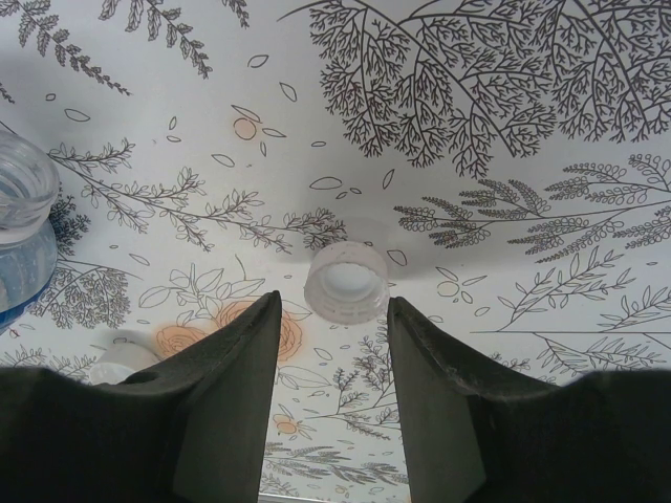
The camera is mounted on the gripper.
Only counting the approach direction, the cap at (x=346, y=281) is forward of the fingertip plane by 0.8cm.
